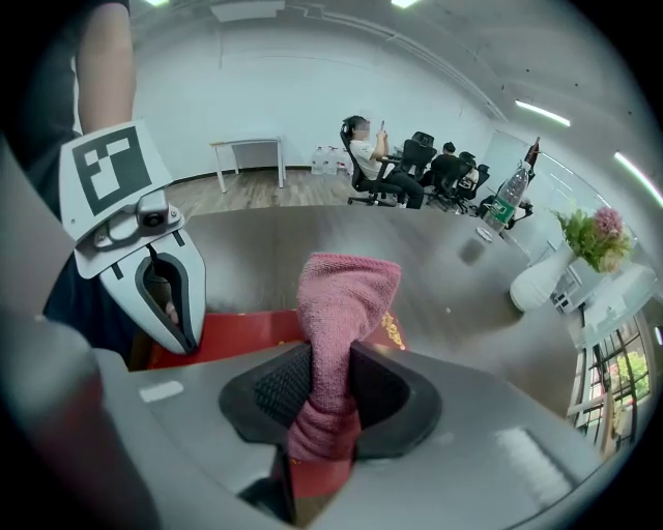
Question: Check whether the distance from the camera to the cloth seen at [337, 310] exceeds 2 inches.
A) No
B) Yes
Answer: B) Yes

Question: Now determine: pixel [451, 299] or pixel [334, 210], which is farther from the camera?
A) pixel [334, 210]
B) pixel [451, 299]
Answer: A) pixel [334, 210]

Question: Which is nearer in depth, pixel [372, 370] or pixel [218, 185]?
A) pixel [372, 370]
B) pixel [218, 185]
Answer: A) pixel [372, 370]

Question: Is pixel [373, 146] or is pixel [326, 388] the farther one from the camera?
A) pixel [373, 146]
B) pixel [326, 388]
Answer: A) pixel [373, 146]

